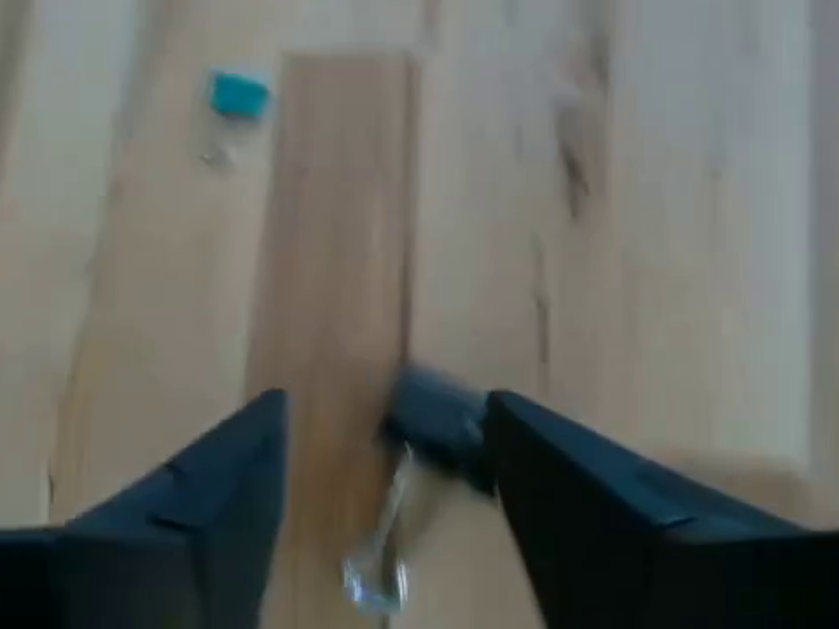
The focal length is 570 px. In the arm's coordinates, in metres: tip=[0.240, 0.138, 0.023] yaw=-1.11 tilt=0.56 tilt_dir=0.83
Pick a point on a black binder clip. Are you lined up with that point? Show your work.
Black binder clip: pixel (434, 416)
Going straight down, the gripper lands at: (409, 410)
Gap right in the picture ≈ 0.005 m
Gap up in the picture ≈ 0.000 m
Picture right, in the arm's axes = (cos(yaw), sin(yaw)) = (cos(-1.11), sin(-1.11)) = (0.445, -0.896)
Picture up, in the arm's axes = (-sin(yaw), cos(yaw)) = (0.896, 0.445)
Move = gap right * picture right + gap up * picture up = 0.005 * (0.445, -0.896) + 0.000 * (0.896, 0.445) = (0.002, -0.004) m
New position = tip + move = (0.240, 0.138) + (0.002, -0.004) = (0.242, 0.134) m
Length of the move = sqrt(0.002^2 + (-0.004)^2) = 0.004 m
Lined up (within 0.02 m)? 0.004 < 0.02, so yes
